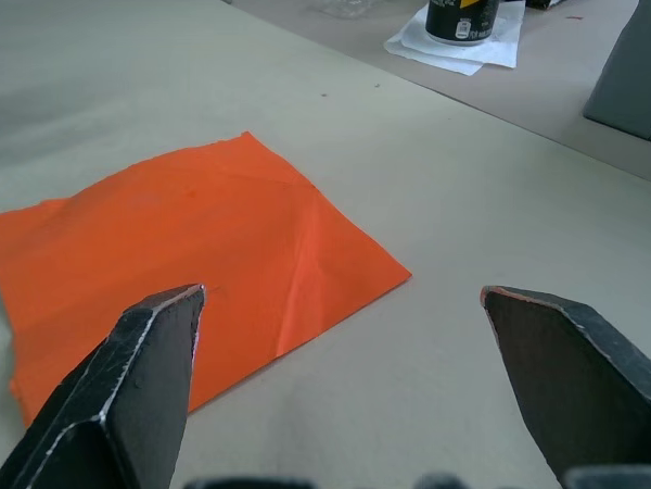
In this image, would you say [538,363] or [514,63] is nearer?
[538,363]

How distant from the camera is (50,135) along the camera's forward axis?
24.6 centimetres

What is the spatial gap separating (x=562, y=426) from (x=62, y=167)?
0.250 m

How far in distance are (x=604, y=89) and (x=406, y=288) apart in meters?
0.199

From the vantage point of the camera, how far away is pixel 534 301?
0.085 meters

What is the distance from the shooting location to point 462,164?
0.238 meters

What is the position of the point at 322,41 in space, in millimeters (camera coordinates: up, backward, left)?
(169, -352, 2)

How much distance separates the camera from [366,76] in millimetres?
313

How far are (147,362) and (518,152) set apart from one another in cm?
24.1

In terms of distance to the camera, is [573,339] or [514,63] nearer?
[573,339]

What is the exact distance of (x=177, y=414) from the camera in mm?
81

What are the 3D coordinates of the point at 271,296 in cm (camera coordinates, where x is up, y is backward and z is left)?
(-2.1, -17.4, 2.2)

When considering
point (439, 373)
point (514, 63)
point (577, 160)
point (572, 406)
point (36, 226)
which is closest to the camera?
point (572, 406)

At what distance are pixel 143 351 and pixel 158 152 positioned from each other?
19.4 cm

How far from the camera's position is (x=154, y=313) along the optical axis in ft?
0.250

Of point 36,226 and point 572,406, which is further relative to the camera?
point 36,226

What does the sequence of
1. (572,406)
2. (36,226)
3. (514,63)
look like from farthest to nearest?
(514,63), (36,226), (572,406)

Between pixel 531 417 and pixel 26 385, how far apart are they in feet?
0.518

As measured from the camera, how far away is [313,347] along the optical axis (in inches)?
6.20

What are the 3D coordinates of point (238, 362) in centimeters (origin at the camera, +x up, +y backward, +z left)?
(-4.3, -15.4, 3.2)

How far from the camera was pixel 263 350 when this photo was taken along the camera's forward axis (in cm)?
15.7

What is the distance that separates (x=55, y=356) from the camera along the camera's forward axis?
15.1 cm
